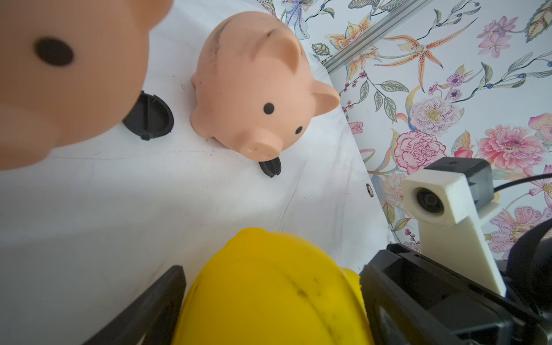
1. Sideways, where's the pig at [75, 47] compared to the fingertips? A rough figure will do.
6 cm to the left.
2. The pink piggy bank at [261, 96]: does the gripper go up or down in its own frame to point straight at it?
Up.
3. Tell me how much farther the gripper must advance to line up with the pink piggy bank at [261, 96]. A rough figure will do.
7 cm.
